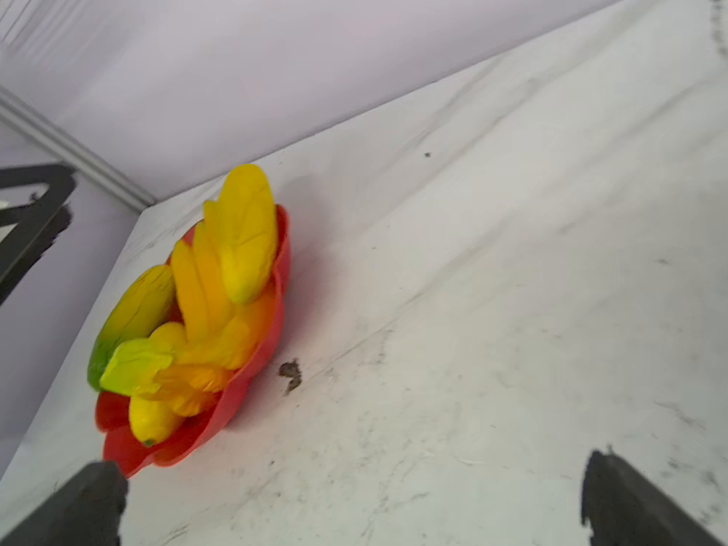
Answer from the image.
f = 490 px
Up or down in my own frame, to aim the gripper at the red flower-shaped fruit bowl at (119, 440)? Down.
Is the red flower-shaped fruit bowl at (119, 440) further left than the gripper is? Yep
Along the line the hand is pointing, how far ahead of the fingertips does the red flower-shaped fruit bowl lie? Approximately 230 millimetres.
